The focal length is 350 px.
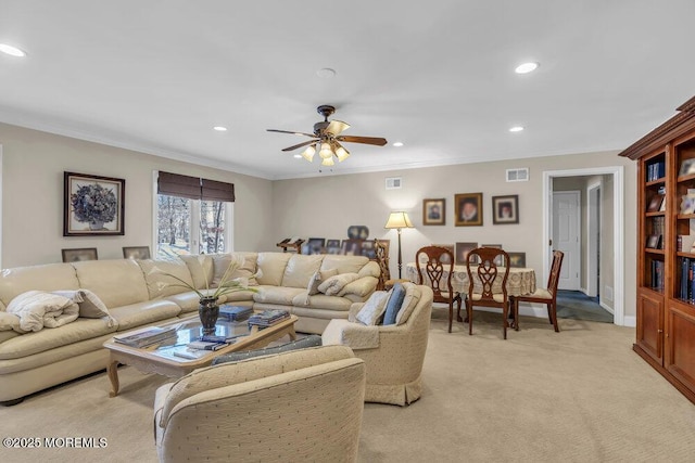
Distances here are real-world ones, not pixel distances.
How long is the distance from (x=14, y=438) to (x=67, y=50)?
92.5 inches

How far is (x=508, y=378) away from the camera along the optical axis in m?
2.87

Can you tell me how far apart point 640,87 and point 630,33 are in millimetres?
967

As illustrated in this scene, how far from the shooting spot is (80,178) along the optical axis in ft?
12.5

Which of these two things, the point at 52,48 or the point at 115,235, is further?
the point at 115,235

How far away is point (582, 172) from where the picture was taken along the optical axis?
15.2ft

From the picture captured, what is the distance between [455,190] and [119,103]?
4.30 m

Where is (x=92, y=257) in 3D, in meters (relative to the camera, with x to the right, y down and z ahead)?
(-2.87, 0.29, 3.95)

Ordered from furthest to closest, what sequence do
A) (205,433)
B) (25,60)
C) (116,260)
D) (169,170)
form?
(169,170), (116,260), (25,60), (205,433)

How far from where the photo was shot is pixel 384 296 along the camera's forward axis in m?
2.74

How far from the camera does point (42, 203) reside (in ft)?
11.6

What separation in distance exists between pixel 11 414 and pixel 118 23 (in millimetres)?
2576

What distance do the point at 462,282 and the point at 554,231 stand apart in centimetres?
405

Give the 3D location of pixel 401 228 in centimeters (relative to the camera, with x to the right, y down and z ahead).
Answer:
(82, -5, 536)

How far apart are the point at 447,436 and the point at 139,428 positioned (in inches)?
74.1

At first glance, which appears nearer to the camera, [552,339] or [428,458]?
[428,458]

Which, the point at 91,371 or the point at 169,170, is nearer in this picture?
the point at 91,371

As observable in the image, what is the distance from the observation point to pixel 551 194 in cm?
482

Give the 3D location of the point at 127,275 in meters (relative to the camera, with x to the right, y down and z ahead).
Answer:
(-2.38, 0.48, 3.79)

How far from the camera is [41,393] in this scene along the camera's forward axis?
103 inches

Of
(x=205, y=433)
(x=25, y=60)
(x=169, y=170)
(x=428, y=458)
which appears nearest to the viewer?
(x=205, y=433)

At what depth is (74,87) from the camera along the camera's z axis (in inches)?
106

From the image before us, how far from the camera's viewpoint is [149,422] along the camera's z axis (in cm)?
224
